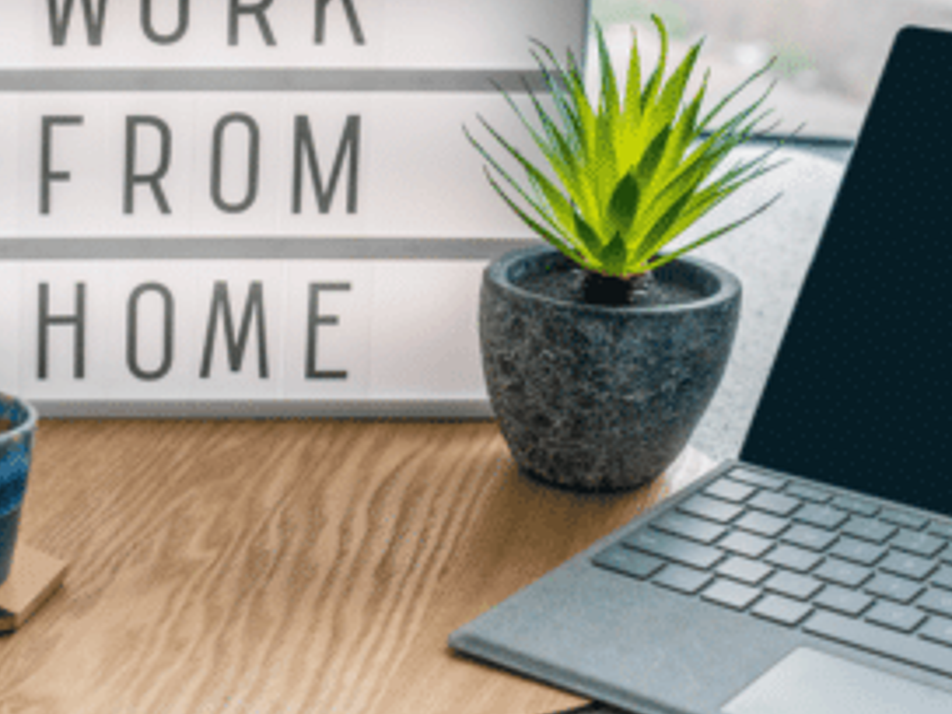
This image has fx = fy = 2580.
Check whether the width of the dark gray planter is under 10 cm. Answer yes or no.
yes
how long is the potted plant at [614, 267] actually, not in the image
approximately 16.9 cm
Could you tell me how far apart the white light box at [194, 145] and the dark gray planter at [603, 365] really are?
approximately 18.8 cm
